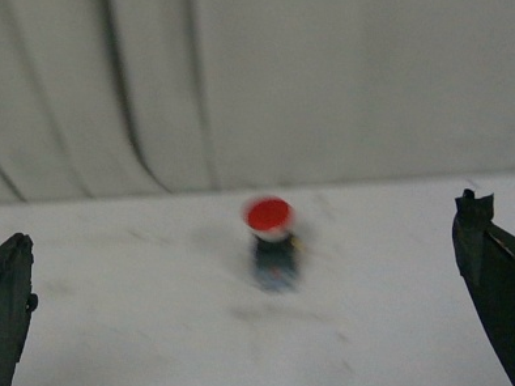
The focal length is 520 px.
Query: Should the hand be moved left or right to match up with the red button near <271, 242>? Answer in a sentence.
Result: Relative to my fingers, the red button near <271, 242> is on my right.
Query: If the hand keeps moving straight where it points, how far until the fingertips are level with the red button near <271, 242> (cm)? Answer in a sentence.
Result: In the pointing direction, the distance still to close between the jaws and the red button near <271, 242> is 23.6 cm.
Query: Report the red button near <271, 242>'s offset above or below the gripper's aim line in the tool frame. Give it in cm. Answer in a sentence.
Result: Seen from the wrist camera, the red button near <271, 242> sits off the gripper axis vertically, at 22.5 cm down.
